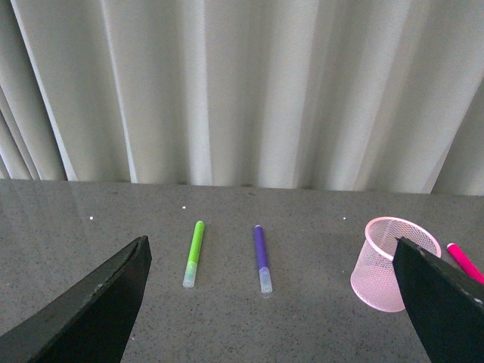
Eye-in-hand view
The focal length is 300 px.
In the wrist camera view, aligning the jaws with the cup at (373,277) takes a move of 163 mm right and 228 mm down.
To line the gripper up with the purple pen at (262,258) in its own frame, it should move 24 mm right and 263 mm down.
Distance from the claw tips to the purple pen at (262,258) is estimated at 380 mm.
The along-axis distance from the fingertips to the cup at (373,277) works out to 201 mm.
